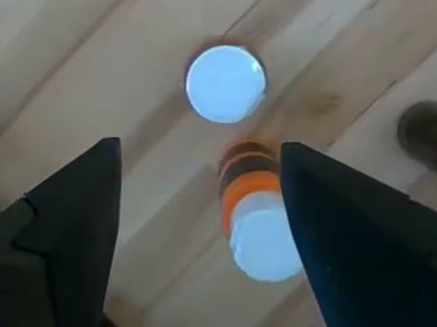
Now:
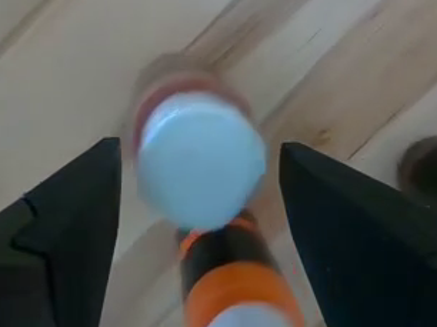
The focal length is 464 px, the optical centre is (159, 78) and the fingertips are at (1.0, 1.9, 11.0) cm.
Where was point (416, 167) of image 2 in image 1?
[412, 124]
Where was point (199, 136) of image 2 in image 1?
[223, 70]
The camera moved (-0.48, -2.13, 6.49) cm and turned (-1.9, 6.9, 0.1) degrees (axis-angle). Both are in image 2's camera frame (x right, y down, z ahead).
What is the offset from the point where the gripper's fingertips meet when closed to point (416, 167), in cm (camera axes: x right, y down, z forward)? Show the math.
Same point in image 1: (412, 124)
Lens distortion: small
With the camera's turn undone = (412, 124) rotated by (1.9, -6.9, -0.1) degrees = (343, 106)
Shift in x = 343 − 416 = -73 px
Pixels from centre = 343 − 159 = 184 px
Depth = (focal length × move right − pixels from centre × move ahead) ÷ shift = (464 × (-0.48) − 184 × 6.49) ÷ (-73) = (-222.72 − 1194.16) ÷ (-73) = -1416.88 ÷ (-73) = 19.4 cm
Right of the camera = (x − centre x) × depth ÷ focal length = (416 − 159) × 19.4 ÷ 464 = 10.7 cm
Down from the camera = (y − centre y) × depth ÷ focal length = (167 − 78) × 19.4 ÷ 464 = 3.7 cm
From the fingertips = (right, down, depth) − fingertips = (10.7, 3.7, 19.4) − (1.0, 1.9, 11.0) = (9.7, 1.8, 8.4) cm
Between the fingers? no
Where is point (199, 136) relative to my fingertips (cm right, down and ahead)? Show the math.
Same point in image 1: (223, 70)
Lens distortion: small
With the camera's turn undone = (223, 70) rotated by (1.9, -6.9, -0.1) degrees = (167, 55)
Shift in y = 55 − 136 = -81 px
Pixels from centre = 55 − 78 = -23 px
Depth = (focal length × move down − pixels from centre × move ahead) ÷ shift = (464 × (-2.13) − (-23) × 6.49) ÷ (-81) = (-988.32 − (-149.27)) ÷ (-81) = -839.05 ÷ (-81) = 10.4 cm
Right of the camera = (x − centre x) × depth ÷ focal length = (199 − 159) × 10.4 ÷ 464 = 0.9 cm
Down from the camera = (y − centre y) × depth ÷ focal length = (136 − 78) × 10.4 ÷ 464 = 1.3 cm
From the fingertips = (right, down, depth) − fingertips = (0.9, 1.3, 10.4) − (1.0, 1.9, 11.0) = (-0.1, -0.6, -0.6) cm
Between the fingers? yes
